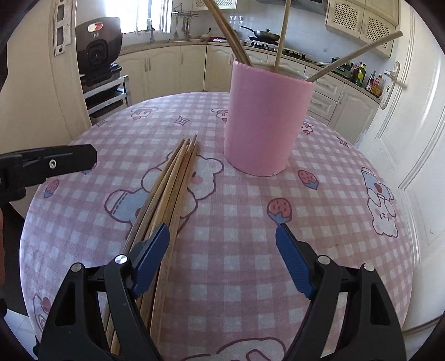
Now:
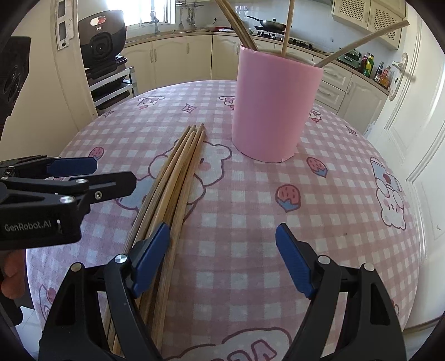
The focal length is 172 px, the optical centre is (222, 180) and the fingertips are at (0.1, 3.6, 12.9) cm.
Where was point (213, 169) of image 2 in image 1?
[206, 183]
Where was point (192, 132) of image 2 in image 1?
[186, 145]
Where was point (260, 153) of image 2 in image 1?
[252, 167]
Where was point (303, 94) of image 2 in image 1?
[295, 108]
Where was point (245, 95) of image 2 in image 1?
[238, 109]
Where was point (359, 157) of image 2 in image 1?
[350, 168]
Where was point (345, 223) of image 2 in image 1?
[337, 234]
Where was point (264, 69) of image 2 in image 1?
[256, 83]
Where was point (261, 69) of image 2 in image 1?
[254, 84]
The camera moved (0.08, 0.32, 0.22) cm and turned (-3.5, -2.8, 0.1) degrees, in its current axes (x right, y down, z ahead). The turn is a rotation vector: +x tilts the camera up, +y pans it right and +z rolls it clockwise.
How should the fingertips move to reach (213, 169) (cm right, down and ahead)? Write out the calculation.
Match in image 1: (206, 183)
Lens distortion: small
With the camera's turn undone = (206, 183) rotated by (3.5, 2.8, -0.1) degrees = (214, 173)
Disparity in y = 173 − 169 = 4 px, too small to triangulate
Estimated depth ≈ 16.8 cm
Right of the camera = (x − centre x) × depth / focal length = (213 − 222) × 16.8 / 172 = -0.9 cm
Down from the camera = (y − centre y) × depth / focal length = (169 − 180) × 16.8 / 172 = -1.1 cm
Offset = (right, down, depth) − fingertips = (-0.9, -1.1, 16.8) − (0.1, 3.6, 12.9) = (-1.0, -4.7, 3.9) cm
Between the fingers? no
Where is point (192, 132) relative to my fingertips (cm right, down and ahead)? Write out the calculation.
Match in image 1: (186, 145)
Lens distortion: small
With the camera's turn undone = (186, 145) rotated by (3.5, 2.8, -0.1) degrees = (194, 134)
Disparity in x = 194 − 192 = 2 px, too small to triangulate
Estimated depth ≈ 19.5 cm
Right of the camera ≈ -3.5 cm
Down from the camera ≈ -5.7 cm
Offset = (right, down, depth) − fingertips = (-3.5, -5.7, 19.5) − (0.1, 3.6, 12.9) = (-3.6, -9.3, 6.6) cm
Between the fingers? no
